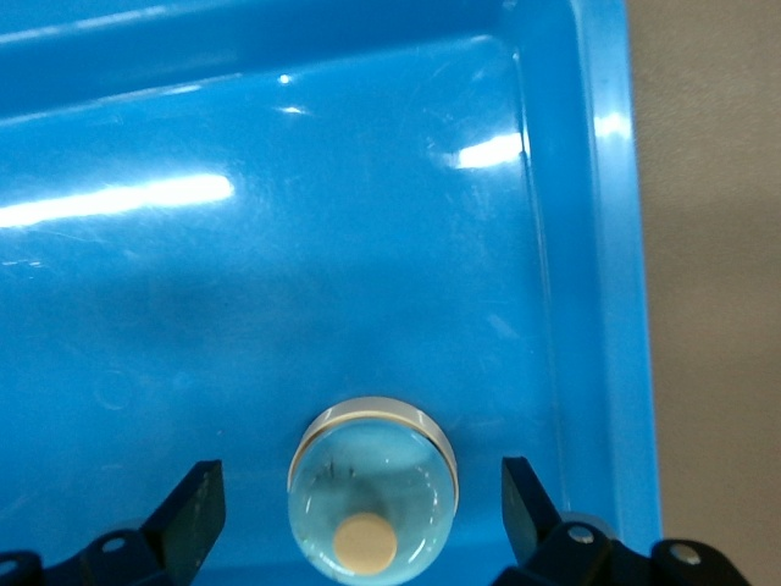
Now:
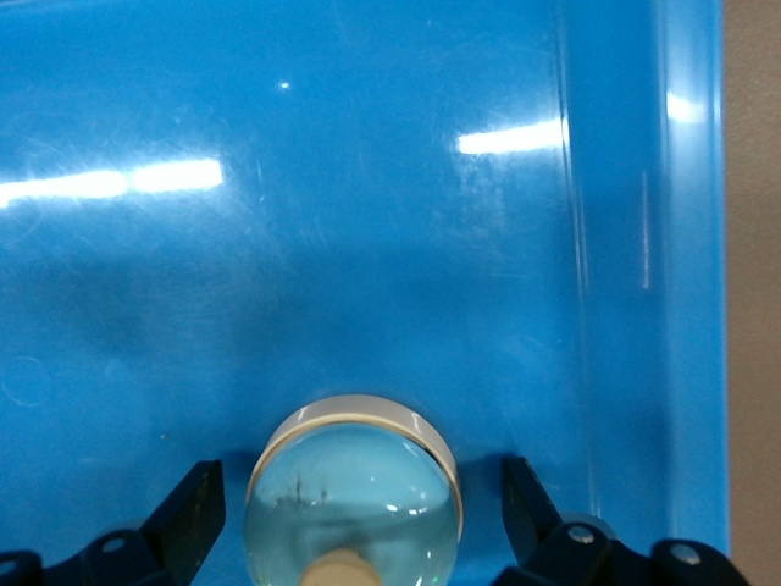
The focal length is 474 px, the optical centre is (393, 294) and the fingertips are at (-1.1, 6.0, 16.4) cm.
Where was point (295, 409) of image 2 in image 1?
[325, 408]
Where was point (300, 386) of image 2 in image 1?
[327, 388]
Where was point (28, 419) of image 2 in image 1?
[115, 420]
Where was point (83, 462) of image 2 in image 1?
[158, 456]
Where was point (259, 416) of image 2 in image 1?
[295, 414]
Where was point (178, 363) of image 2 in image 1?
[227, 369]
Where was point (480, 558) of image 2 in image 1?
[470, 521]
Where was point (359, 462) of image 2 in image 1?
[377, 448]
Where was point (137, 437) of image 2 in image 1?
[199, 434]
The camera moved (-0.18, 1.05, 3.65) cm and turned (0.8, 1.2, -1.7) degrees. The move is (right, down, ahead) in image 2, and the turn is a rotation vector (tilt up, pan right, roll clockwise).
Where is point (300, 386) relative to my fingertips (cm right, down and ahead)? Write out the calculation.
Match in image 1: (327, 388)
Lens distortion: small
With the camera's turn undone = (327, 388) rotated by (-0.8, -1.2, 1.7) degrees = (314, 393)
Shift in x = 314 - 300 = 14 px
Pixels from centre = 314 - 393 = -79 px
Depth = (focal length * move right - pixels from centre * move ahead) / shift = (474 * (-0.18) - (-79) * 3.65) / 14 = (-85.32 - (-288.35)) / 14 = 203.03 / 14 = 14.5 cm
Right of the camera = (x - centre x) * depth / focal length = (300 - 393) * 14.5 / 474 = -2.8 cm
Down from the camera = (y - centre y) * depth / focal length = (386 - 294) * 14.5 / 474 = 2.8 cm
Offset = (right, down, depth) - fingertips = (-2.8, 2.8, 14.5) - (-1.1, 6.0, 16.4) = (-1.7, -3.2, -1.9) cm
If I closed now, would that point be between the fingertips? no
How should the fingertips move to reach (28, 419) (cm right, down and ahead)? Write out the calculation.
Match in image 1: (115, 420)
Lens distortion: small
With the camera's turn undone = (115, 420) rotated by (-0.8, -1.2, 1.7) degrees = (97, 420)
Shift in x = 97 - 28 = 69 px
Pixels from centre = 97 - 393 = -296 px
Depth = (focal length * move right - pixels from centre * move ahead) / shift = (474 * (-0.18) - (-296) * 3.65) / 69 = (-85.32 - (-1080.4)) / 69 = 995.08 / 69 = 14.4 cm
Right of the camera = (x - centre x) * depth / focal length = (28 - 393) * 14.4 / 474 = -11.1 cm
Down from the camera = (y - centre y) * depth / focal length = (419 - 294) * 14.4 / 474 = 3.8 cm
Offset = (right, down, depth) - fingertips = (-11.1, 3.8, 14.4) - (-1.1, 6.0, 16.4) = (-10.0, -2.2, -2.0) cm
If I closed now, would that point be between the fingertips? no
